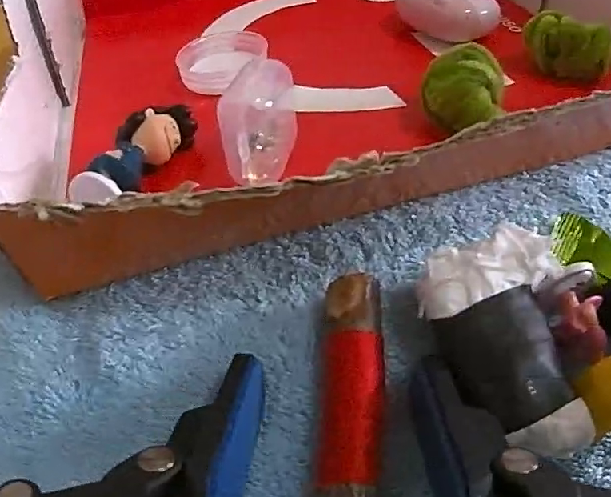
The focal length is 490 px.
Query: Of point column 325, row 331 and point column 517, row 392, which is a longer way from the camera? Reply in plain English.
Result: Point column 325, row 331 is farther.
Query: Of point column 75, row 436 and point column 322, row 291, which is a longer way from the camera? Reply in plain English.
Result: Point column 322, row 291 is farther.
Query: Of point column 421, row 16 and point column 160, row 463, which is a longer way from the camera? Reply in plain English.
Result: Point column 421, row 16 is farther.
